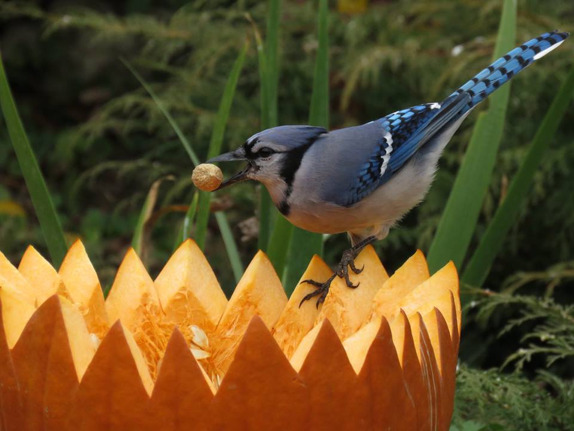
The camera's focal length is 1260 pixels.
In reality, the blue jay at (369, 163) is 0.064 metres wide.
